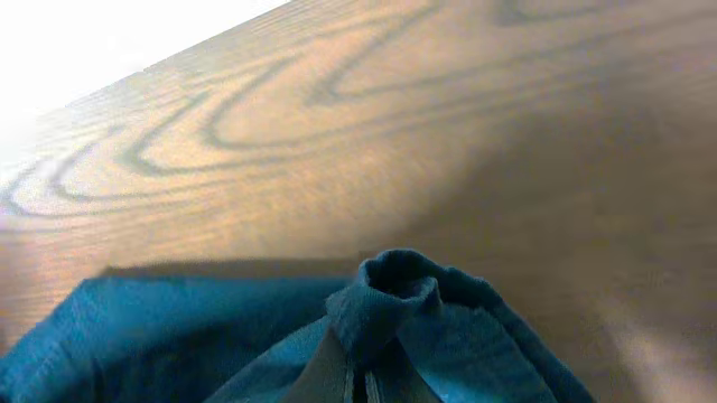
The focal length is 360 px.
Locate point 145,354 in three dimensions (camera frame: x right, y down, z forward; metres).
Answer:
(-0.150, 0.110, 0.257)

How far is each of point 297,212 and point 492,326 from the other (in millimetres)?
139

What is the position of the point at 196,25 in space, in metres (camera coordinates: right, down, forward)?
(-0.140, -0.154, 0.318)

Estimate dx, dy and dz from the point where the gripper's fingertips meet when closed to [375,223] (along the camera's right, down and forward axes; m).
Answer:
(0.013, -0.021, 0.128)

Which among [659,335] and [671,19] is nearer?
[659,335]

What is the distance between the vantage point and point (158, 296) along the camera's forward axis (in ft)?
0.872

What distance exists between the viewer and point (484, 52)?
8.83 inches

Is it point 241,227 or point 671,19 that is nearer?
point 671,19

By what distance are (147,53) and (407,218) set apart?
30.2 cm

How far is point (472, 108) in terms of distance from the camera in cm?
21.8

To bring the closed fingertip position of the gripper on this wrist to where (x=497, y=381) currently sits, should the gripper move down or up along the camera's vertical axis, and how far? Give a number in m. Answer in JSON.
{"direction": "down", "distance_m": 0.048}

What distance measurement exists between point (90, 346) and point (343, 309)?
28.9cm

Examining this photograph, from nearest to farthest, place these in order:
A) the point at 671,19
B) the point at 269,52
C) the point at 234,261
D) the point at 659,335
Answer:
the point at 659,335
the point at 671,19
the point at 234,261
the point at 269,52

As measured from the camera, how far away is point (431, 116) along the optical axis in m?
0.227

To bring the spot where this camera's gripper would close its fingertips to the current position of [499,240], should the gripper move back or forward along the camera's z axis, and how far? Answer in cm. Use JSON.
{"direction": "forward", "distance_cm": 9.8}

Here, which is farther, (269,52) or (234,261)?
(269,52)

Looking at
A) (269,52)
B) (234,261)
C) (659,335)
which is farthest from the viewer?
(269,52)

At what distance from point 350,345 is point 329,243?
0.163 m

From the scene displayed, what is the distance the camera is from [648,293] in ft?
0.533

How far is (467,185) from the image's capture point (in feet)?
0.679

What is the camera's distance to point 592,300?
170 millimetres

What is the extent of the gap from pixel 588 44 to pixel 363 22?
147 mm

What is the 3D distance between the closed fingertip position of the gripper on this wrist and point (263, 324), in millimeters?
153

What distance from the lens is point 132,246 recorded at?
0.302 m

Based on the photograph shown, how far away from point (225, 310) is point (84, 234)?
192mm

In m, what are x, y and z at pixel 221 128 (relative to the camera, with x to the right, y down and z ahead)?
(-0.110, -0.059, 0.297)

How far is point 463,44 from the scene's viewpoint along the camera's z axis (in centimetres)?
23.1
